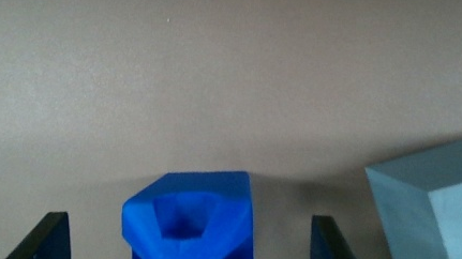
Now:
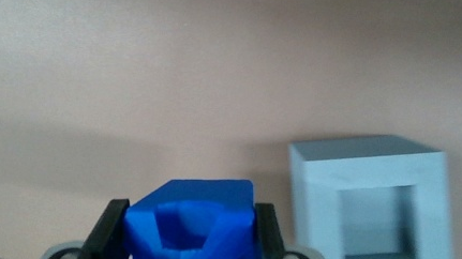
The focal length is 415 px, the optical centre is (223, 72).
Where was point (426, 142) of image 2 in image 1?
out of view
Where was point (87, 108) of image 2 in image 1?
[44, 173]
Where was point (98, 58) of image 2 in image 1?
[49, 94]
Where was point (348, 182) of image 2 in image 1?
out of view
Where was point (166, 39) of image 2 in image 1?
[146, 45]
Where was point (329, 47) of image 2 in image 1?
[392, 9]
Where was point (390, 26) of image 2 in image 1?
out of view
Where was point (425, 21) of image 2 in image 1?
out of view
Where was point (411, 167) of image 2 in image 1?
out of view
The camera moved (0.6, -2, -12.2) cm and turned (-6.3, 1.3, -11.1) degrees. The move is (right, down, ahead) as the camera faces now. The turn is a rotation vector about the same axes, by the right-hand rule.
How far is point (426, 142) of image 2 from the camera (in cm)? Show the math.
Same point in image 1: out of view, so can't triangulate
Depth by eye ≈ 34.1 cm
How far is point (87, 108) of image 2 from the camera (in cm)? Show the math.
Same point in image 1: (44, 173)
Lens distortion: small
Without the rotation = (44, 173) rotated by (6.3, -1.3, 11.1) degrees = (24, 90)
Shift in x = 24 - 87 = -63 px
Pixels from centre = 24 - 223 = -199 px
Depth = (focal length × move right - pixels from centre × move ahead) / shift = (415 × 0.6 - (-199) × (-12.2)) / (-63) = (249 - 2427.8) / (-63) = -2178.8 / (-63) = 34.6 cm
